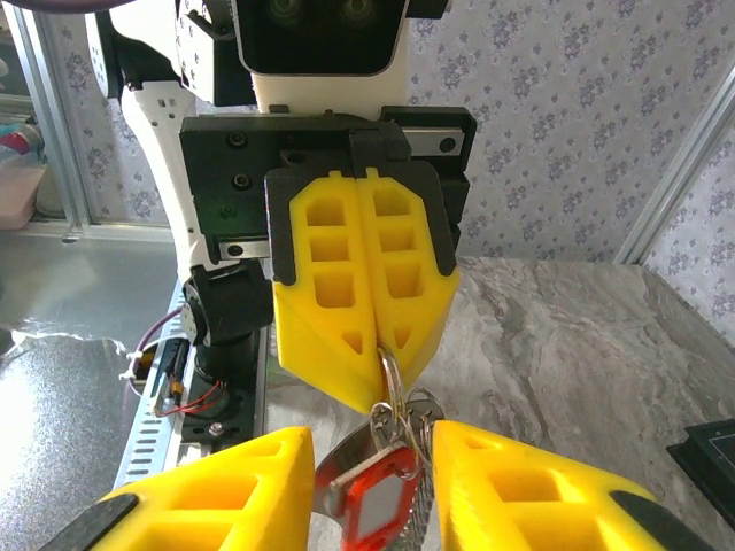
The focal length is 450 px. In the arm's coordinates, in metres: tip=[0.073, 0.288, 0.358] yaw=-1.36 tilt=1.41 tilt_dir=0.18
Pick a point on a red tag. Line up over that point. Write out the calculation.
Red tag: at (379, 498)
Spot straight below the gripper: (366, 474)
Offset right in the image ~ 0.004 m
Offset up in the image ~ -0.002 m
Image right, in the arm's axes = (cos(yaw), sin(yaw)) = (cos(-1.36), sin(-1.36)) = (0.209, -0.978)
Image up, in the arm's axes = (-sin(yaw), cos(yaw)) = (0.978, 0.209)
Move = offset right * image right + offset up * image up = 0.004 * (0.209, -0.978) + (-0.002) * (0.978, 0.209) = (-0.001, -0.004) m
New position = tip + move = (0.073, 0.288) + (-0.001, -0.004) = (0.072, 0.284) m
Distance to move = sqrt((-0.001)**2 + (-0.004)**2) = 0.004 m
Lined up to begin with (within 0.02 m)? 0.004 < 0.02, so yes
